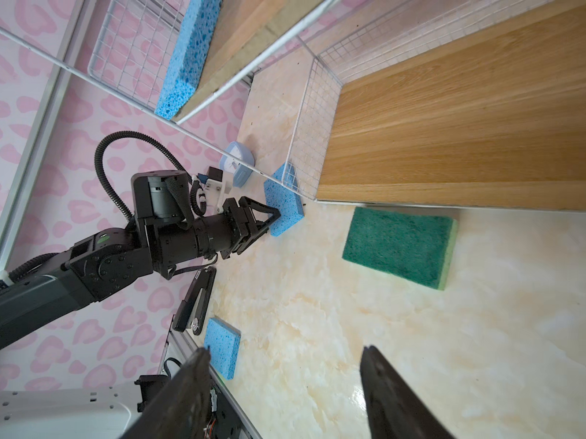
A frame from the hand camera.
Q: Is the green sponge less than 14 inches away from the gripper tips or not? (yes/no)
A: Yes.
